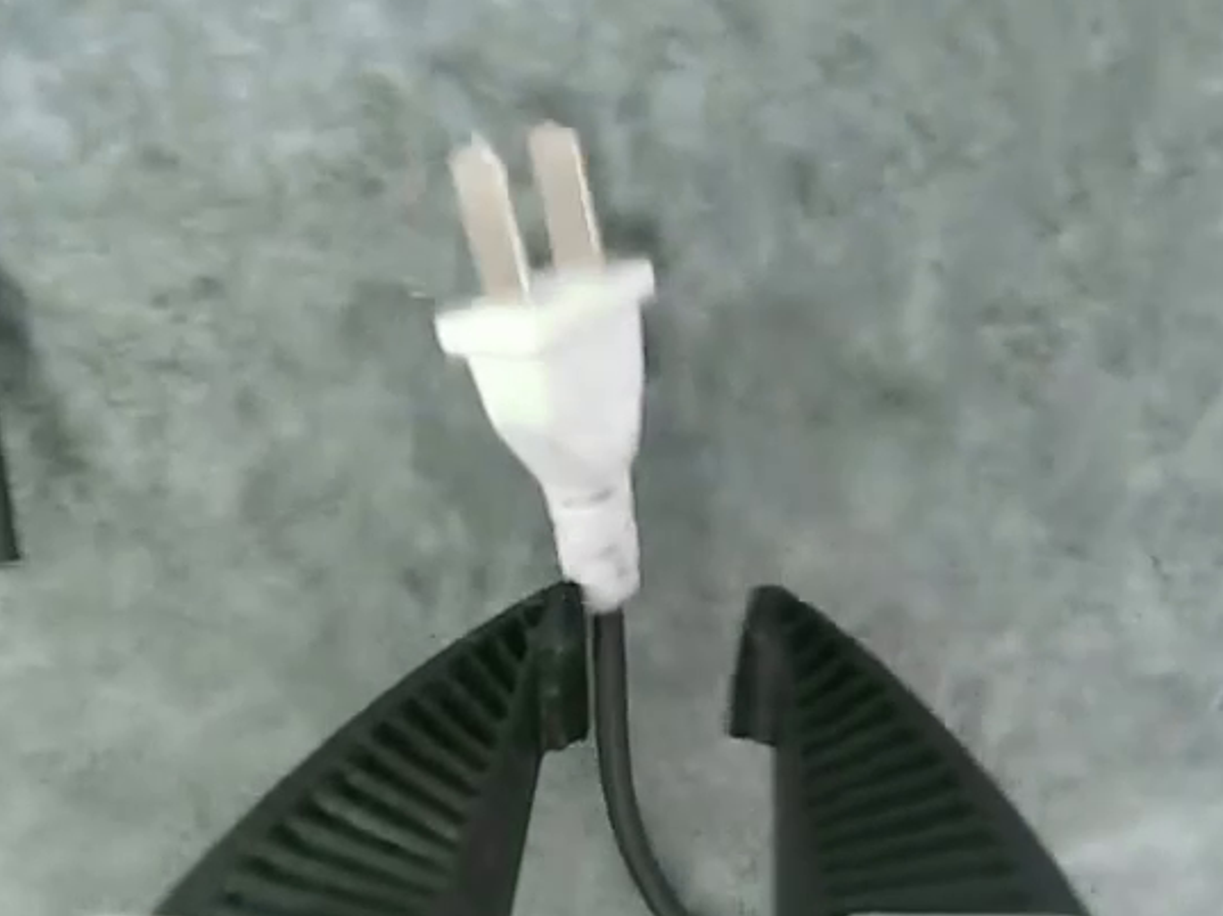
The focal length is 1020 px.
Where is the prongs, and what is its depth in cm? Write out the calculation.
Position in the image: (565, 194)
Edges: (548, 121), (581, 265)
Size in pixels = √((581 - 548)² + (265 - 121)²) = 148 px
Actual size ≈ 1.7 cm
Depth = focal length · actual size / size in pixels = 1020 · 1.7 / 148 = 11.7 cm
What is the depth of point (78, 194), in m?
0.11
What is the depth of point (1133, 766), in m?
0.15
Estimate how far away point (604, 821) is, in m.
0.14
